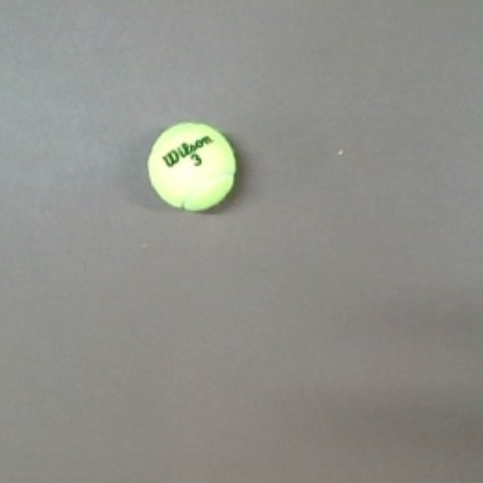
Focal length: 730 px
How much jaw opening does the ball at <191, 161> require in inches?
About 2.7 inches.

